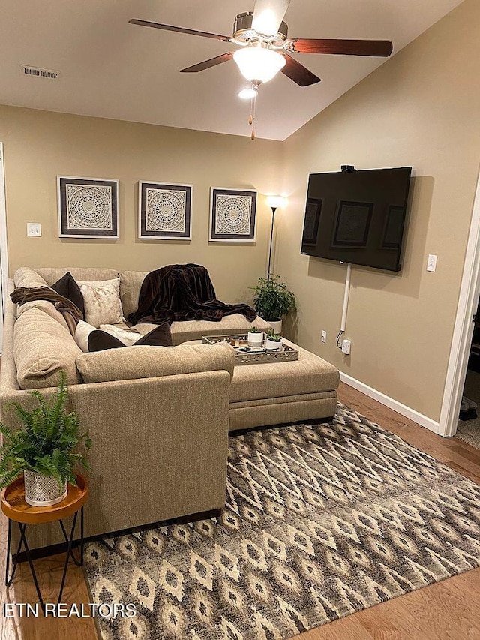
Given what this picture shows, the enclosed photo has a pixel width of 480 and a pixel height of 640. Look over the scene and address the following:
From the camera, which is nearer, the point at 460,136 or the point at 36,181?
the point at 460,136

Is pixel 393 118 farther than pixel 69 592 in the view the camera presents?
Yes

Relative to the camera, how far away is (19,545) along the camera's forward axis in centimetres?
201

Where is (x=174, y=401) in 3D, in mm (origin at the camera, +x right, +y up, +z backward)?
(-292, -364, -2195)

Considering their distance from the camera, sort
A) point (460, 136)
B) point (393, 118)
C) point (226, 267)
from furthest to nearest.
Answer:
point (226, 267)
point (393, 118)
point (460, 136)

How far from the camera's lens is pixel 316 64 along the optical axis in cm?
397

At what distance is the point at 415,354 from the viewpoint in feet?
12.6

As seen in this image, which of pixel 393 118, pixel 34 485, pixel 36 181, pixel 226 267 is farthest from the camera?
pixel 226 267

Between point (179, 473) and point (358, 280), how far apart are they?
2.74 meters

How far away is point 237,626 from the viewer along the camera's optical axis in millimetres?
1843

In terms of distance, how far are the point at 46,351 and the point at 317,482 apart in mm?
1724

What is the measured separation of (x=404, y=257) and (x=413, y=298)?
0.34 meters

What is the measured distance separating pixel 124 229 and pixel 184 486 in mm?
3385

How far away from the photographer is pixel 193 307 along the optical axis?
5000 mm

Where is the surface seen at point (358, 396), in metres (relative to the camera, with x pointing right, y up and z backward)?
(1.05, -0.67, -4.34)

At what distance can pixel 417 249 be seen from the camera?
12.4 ft

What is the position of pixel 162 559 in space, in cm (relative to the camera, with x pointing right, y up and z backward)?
(-34, -105, -217)

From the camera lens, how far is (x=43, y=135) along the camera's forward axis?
4.61 m

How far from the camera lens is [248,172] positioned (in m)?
5.59

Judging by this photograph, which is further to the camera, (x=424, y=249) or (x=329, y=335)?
(x=329, y=335)

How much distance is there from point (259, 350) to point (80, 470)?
1880mm

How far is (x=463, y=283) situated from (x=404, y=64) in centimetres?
179

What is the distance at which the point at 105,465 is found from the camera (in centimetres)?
213
